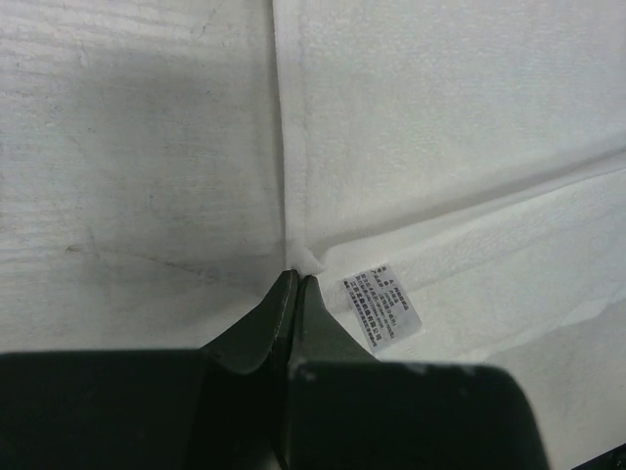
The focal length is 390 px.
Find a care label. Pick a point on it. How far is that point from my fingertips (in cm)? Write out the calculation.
Where the fingertips would meet: at (298, 283), depth ≈ 14.9 cm
Care label: at (387, 317), depth ≈ 17.3 cm
Forward = object depth - fingertip depth = 17.3 - 14.9 = 2.4 cm
Right of the fingertips ≈ 4.0 cm
Down from the fingertips ≈ 1.8 cm
Distance = sqrt(forward^2 + right^2 + down^2) = sqrt(2.4^2 + 4.0^2 + 1.8^2) = 5.0 cm
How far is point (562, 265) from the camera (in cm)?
25.6
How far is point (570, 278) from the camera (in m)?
0.265
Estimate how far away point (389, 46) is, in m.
0.154
